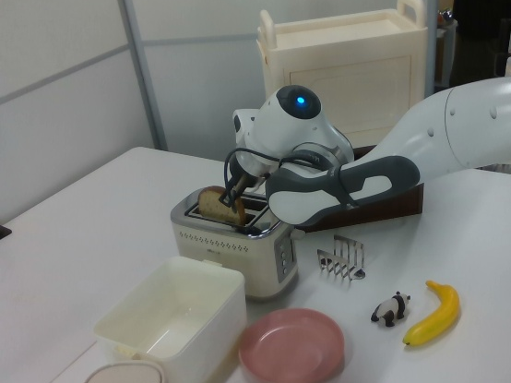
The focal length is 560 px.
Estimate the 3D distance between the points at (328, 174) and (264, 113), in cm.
15.8
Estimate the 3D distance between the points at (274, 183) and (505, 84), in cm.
35.1
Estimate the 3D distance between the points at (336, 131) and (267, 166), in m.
0.135
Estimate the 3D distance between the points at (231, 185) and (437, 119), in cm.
44.4
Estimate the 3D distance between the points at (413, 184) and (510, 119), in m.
0.149
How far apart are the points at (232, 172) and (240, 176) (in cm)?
1.9
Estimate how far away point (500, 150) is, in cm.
68.5
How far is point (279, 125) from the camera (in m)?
0.858
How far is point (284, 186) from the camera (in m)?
0.837
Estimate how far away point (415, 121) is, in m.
0.736
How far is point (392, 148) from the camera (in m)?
0.743
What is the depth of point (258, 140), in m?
0.907
